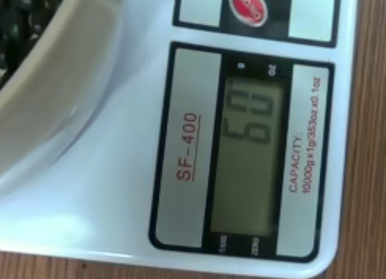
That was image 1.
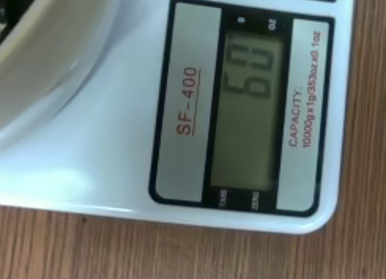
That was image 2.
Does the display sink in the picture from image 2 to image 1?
yes
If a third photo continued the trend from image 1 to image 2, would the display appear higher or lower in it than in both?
higher
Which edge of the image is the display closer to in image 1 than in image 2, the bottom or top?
bottom
